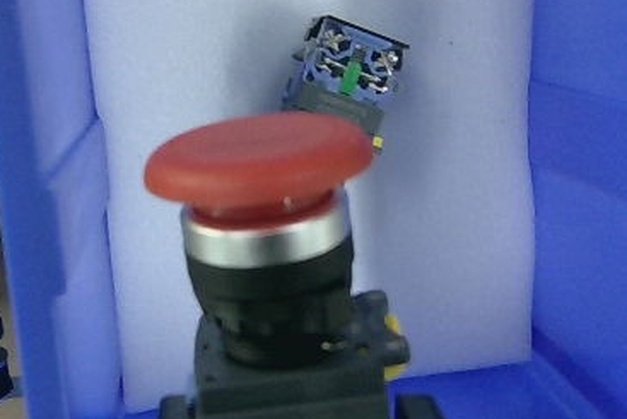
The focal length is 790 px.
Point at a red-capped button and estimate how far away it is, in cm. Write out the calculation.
Pixel: (277, 163)
Endpoints: (146, 181), (371, 152)
Apparent size = √((371 - 146)² + (181 - 152)²) = 227 px
Actual size ≈ 4.5 cm
Depth = focal length · actual size / apparent size = 790 · 4.5 / 227 = 15.7 cm
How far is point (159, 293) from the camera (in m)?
0.32
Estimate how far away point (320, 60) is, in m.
0.28
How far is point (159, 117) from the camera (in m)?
0.31
